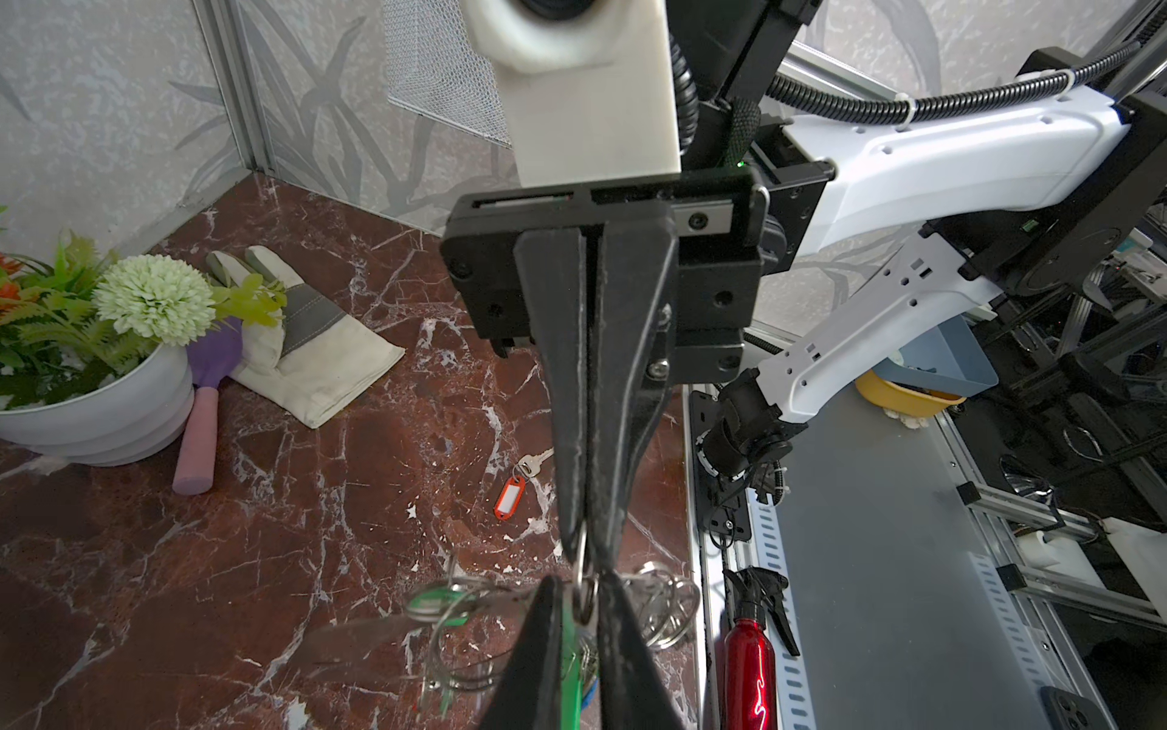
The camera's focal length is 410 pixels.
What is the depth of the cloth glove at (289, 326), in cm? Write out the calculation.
Real span ~ 13.6 cm
Edges: (245, 386), (316, 291)
Span in the image = sqrt((316 - 245)**2 + (386 - 291)**2) = 119 px
Depth = focal length * real span / span in the image = 410 * 13.6 / 119 = 46.9 cm
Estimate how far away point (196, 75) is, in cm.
53.8
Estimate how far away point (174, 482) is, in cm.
34.6
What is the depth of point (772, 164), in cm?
22.1
